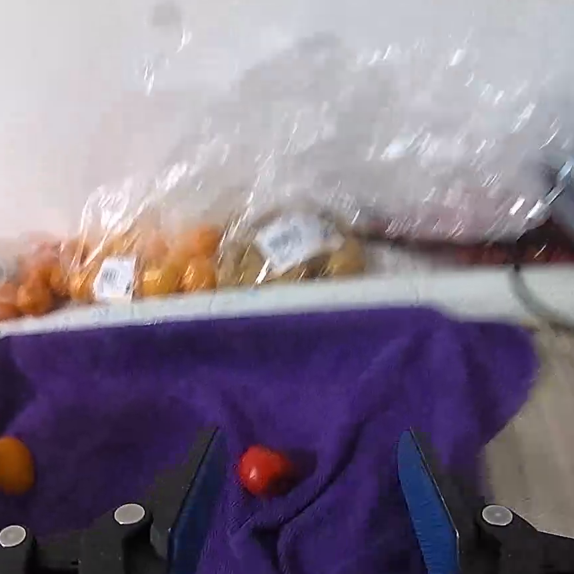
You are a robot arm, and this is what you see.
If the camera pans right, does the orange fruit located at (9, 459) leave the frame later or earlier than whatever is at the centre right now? Earlier.
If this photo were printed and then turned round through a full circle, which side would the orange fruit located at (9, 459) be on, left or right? Left.
